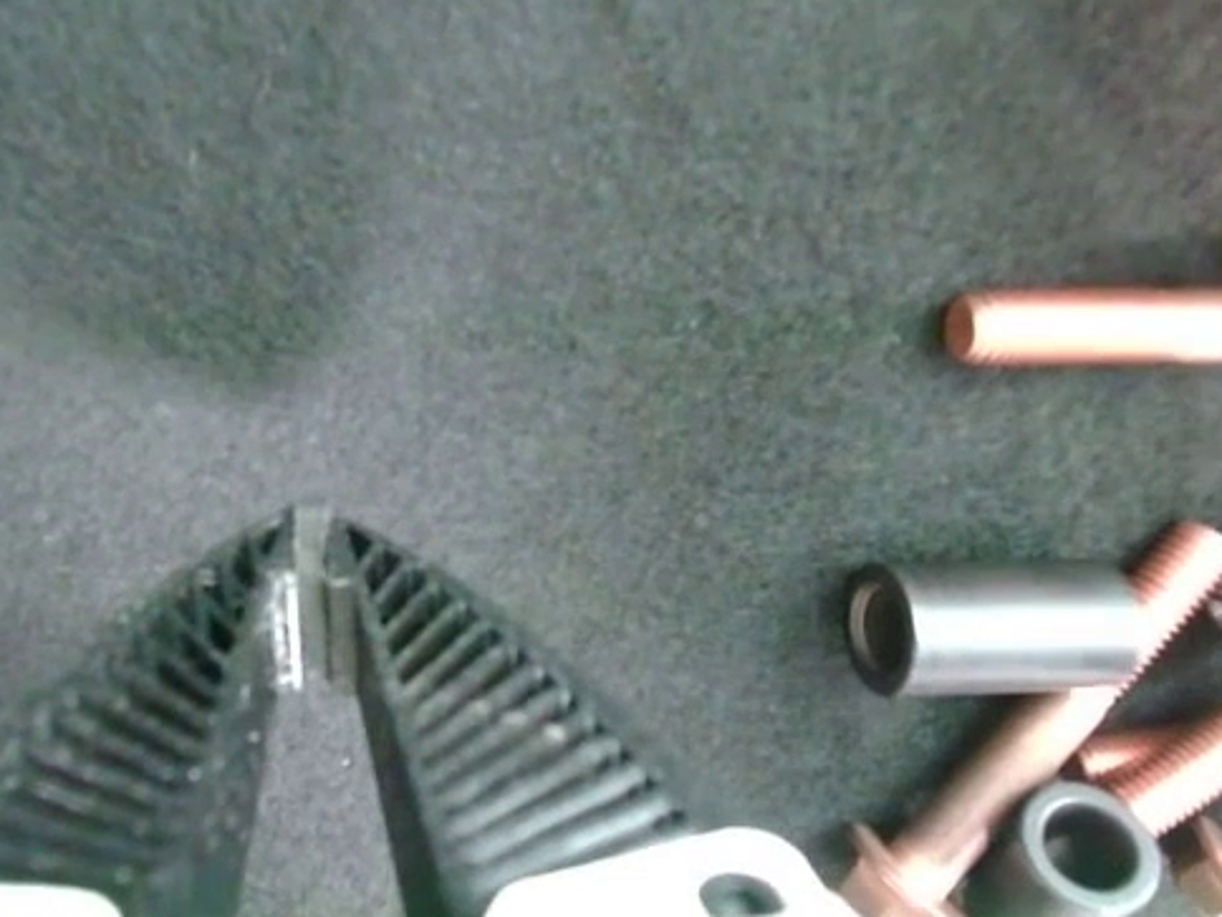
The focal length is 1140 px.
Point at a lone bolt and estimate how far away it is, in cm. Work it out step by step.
Position in the image: (1104, 327)
Edge pixels: (1098, 286), (1098, 365)
Span in the image = 365 − 286 = 79 px
True span ≈ 1.0 cm
Depth = focal length × true span ÷ span in the image = 1140 × 1.0 ÷ 79 = 14.4 cm
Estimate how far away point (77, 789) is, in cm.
8.9
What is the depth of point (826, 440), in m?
0.161
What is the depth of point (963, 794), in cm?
17.6
